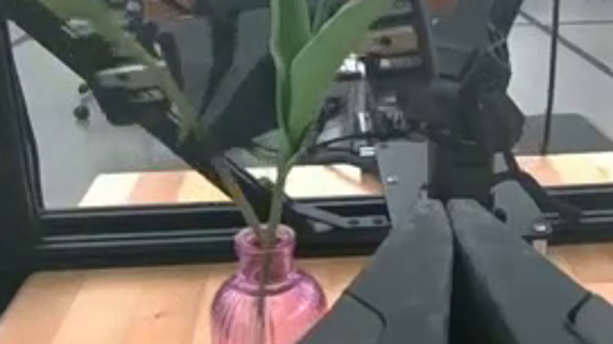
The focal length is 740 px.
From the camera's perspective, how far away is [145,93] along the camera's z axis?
40.4 cm

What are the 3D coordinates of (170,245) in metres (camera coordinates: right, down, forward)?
(-0.105, 0.057, 0.596)

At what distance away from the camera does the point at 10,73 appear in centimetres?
54.5

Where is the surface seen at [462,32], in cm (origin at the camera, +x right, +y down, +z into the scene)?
(12.1, -10.7, 54.8)

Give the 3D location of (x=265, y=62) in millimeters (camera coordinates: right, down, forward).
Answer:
(-18, -50, 329)

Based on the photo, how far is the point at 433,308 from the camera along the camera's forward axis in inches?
2.80

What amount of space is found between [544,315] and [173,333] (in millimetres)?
470

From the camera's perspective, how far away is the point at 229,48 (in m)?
0.351

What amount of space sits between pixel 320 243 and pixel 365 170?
0.156 m

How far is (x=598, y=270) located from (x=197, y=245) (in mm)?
313

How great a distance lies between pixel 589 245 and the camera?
587mm

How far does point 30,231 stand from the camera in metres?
0.590

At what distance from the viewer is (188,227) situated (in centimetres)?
62.3

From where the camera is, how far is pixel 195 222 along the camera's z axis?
62.3cm

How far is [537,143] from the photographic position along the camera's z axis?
2860mm

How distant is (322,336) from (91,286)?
54.0 centimetres
